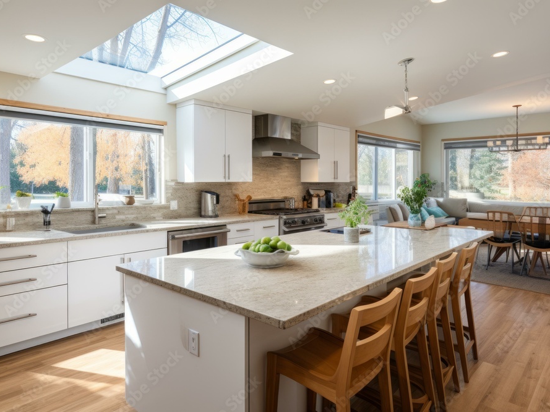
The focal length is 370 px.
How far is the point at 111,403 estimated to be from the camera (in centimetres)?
221

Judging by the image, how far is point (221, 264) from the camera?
6.66 feet

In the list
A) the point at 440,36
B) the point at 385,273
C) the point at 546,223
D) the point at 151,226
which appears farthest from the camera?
the point at 546,223

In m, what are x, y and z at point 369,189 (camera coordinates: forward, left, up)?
(7.51, -1.90, 0.33)

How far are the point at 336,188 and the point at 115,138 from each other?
149 inches

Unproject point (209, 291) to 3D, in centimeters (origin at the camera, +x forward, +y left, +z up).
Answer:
(151, 26, -35)

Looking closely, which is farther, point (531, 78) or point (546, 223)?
point (546, 223)

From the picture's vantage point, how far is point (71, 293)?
3043 millimetres

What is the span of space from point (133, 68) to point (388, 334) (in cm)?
364

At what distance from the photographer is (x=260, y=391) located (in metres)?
1.49

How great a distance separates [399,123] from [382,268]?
701cm

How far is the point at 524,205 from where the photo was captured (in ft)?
24.7

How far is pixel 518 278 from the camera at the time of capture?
5.07m

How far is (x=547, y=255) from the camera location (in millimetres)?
6606

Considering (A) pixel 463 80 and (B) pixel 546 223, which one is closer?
(A) pixel 463 80

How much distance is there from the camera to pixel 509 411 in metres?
2.16

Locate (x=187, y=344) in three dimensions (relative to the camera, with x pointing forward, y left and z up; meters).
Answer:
(1.63, 0.38, -0.60)

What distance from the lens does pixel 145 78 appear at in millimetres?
4027

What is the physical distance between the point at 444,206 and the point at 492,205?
0.92 m

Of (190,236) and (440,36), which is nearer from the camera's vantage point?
(440,36)

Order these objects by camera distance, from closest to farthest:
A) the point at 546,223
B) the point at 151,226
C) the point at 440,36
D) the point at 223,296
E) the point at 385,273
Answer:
1. the point at 223,296
2. the point at 385,273
3. the point at 440,36
4. the point at 151,226
5. the point at 546,223

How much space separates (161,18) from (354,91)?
7.39 ft

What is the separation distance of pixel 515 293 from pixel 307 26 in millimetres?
3922
